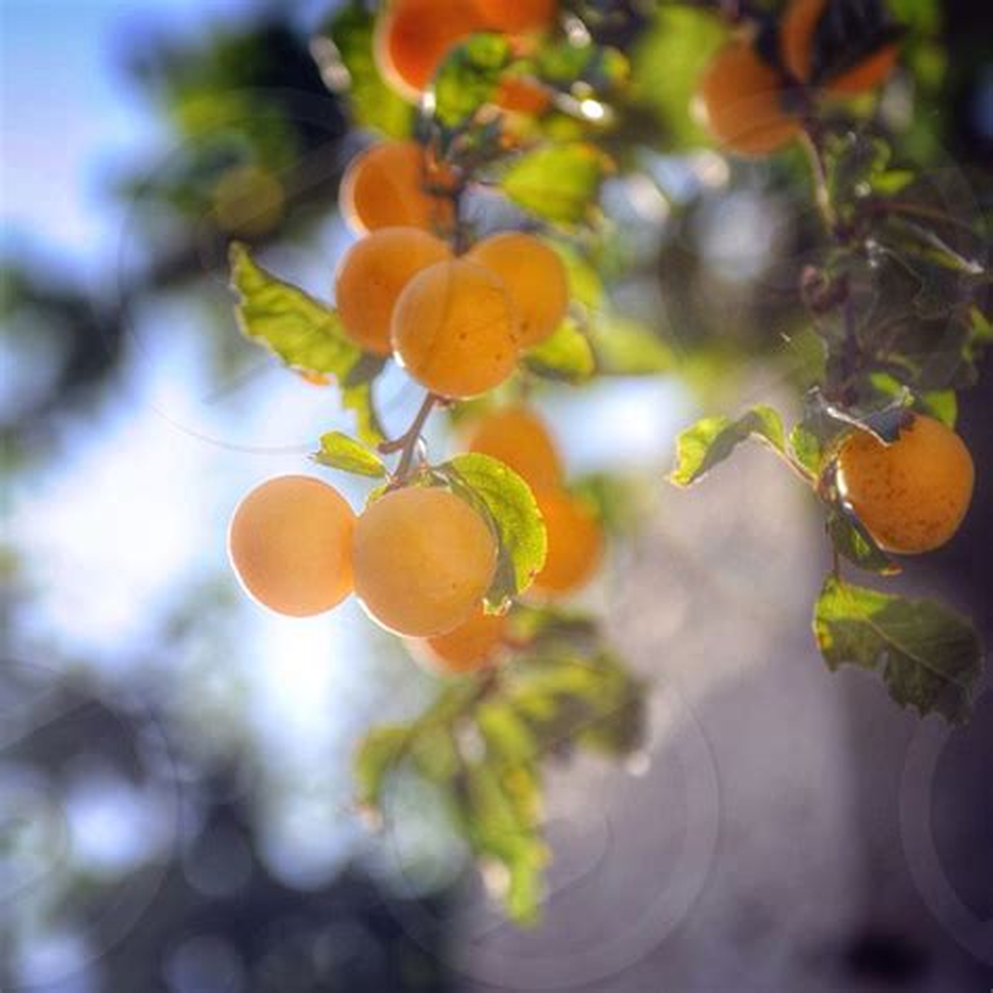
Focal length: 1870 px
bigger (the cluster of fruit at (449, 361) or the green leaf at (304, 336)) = The cluster of fruit
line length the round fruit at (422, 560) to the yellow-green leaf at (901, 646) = 10.7 cm
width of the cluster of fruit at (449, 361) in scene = 6.1 cm
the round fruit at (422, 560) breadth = 2.8 cm
